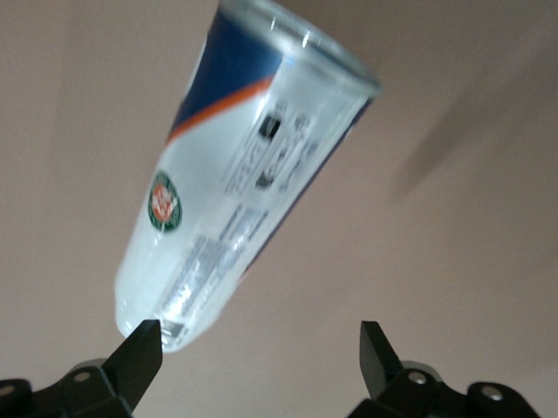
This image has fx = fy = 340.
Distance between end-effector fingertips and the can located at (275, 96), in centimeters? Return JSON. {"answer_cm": 11.4}
